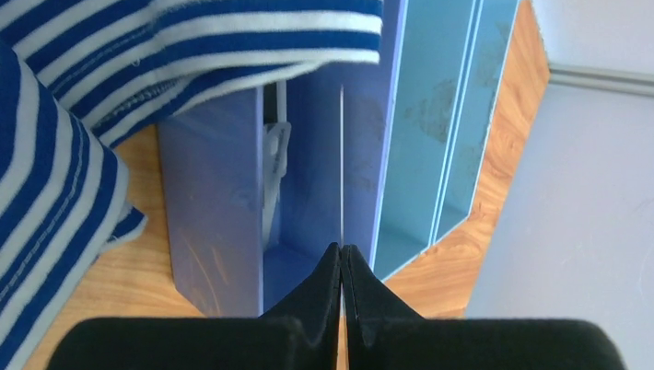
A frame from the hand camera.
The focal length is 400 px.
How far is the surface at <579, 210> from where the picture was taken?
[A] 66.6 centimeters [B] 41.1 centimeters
[A] 66.6 centimeters
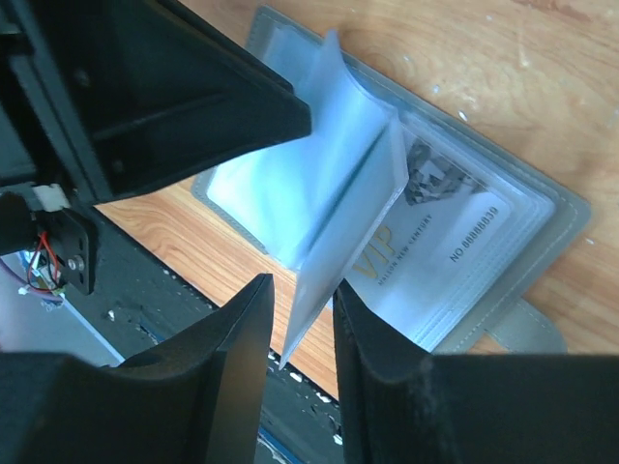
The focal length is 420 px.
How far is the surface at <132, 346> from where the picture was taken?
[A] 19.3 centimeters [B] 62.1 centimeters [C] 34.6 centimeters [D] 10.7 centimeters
[C] 34.6 centimeters
